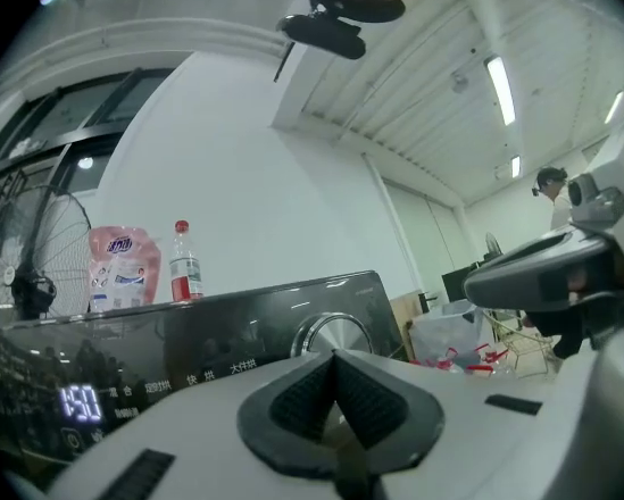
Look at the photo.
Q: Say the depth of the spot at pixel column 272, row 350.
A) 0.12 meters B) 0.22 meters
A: A
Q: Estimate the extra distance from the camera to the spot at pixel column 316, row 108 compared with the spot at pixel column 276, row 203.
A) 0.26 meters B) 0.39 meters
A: B
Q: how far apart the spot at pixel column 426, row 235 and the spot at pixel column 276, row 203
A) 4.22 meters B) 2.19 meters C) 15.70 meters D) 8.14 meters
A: B
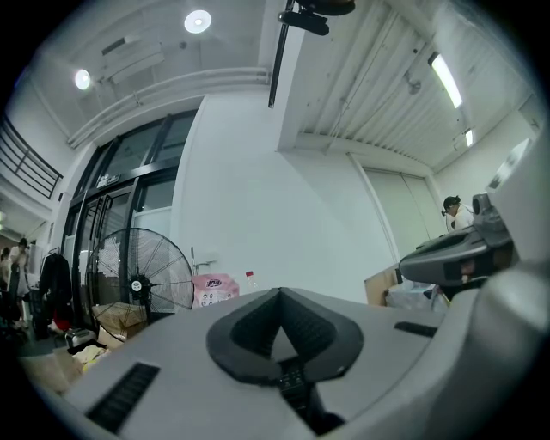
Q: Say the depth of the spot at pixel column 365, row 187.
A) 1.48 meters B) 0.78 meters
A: A
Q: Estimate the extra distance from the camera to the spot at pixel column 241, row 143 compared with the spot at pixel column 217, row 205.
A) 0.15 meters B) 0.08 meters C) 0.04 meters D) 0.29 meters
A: D
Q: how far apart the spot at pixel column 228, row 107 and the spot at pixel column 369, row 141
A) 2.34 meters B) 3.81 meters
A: A
